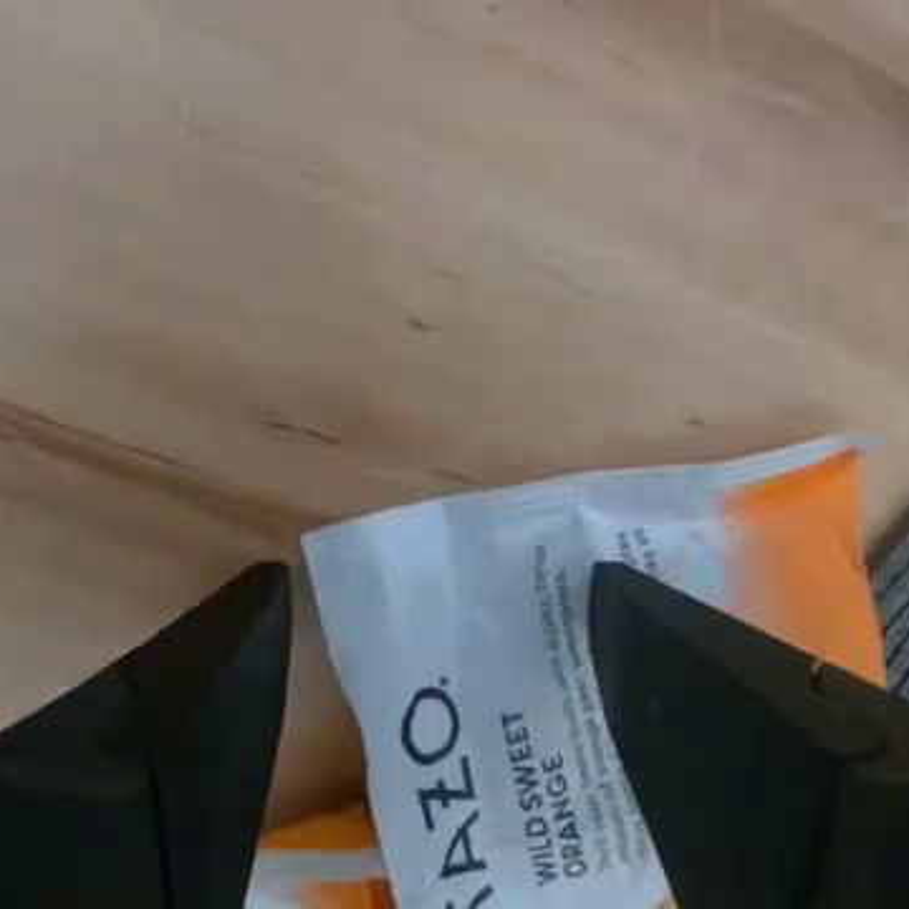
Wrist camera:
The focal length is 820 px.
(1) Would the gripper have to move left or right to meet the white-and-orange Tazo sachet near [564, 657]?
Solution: right
